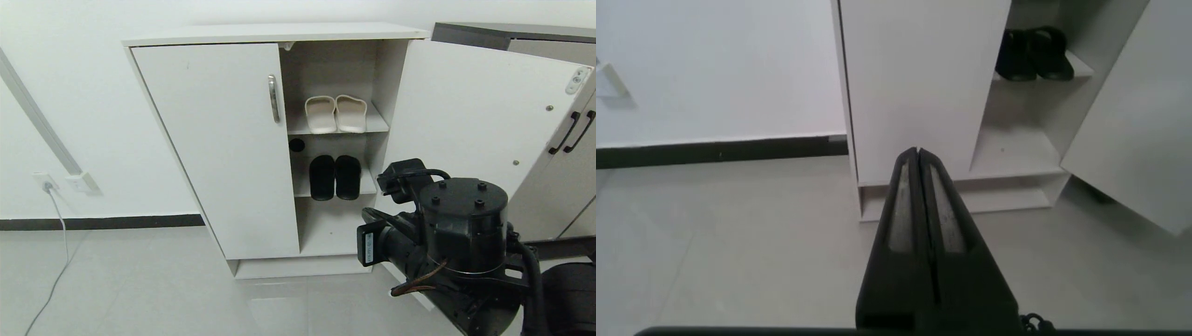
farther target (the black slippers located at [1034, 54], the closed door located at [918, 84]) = black slippers
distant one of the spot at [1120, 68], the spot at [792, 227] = spot at [792, 227]
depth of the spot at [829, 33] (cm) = 67.1
